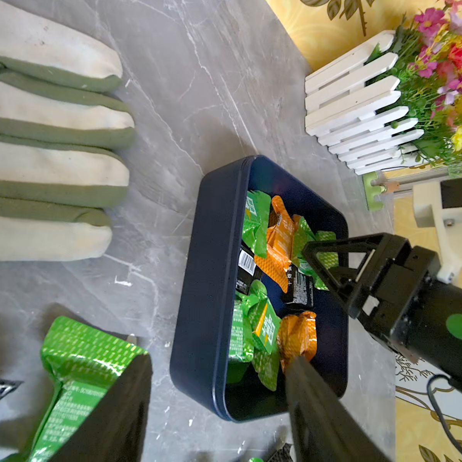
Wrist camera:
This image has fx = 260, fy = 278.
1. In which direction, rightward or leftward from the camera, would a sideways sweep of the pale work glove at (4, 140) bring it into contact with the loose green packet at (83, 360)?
rightward
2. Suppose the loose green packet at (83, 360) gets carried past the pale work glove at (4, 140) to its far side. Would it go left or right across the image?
left
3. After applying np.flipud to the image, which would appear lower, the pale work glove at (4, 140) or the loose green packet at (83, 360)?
the pale work glove
